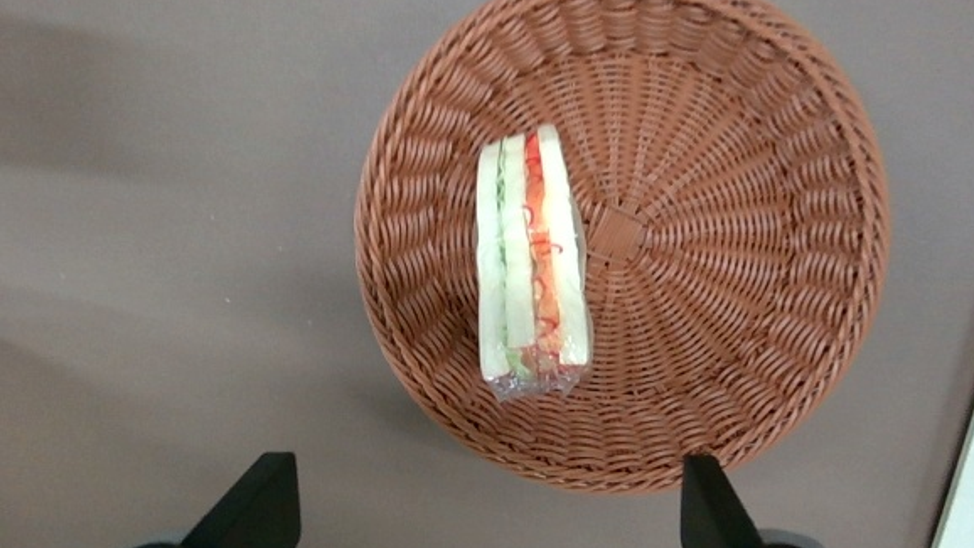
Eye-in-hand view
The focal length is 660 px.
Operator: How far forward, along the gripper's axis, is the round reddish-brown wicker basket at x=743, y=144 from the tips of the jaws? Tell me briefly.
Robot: It's 243 mm.
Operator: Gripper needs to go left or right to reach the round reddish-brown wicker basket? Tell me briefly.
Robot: The answer is right.
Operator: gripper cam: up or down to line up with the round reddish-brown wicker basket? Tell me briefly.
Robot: Needs to go up.
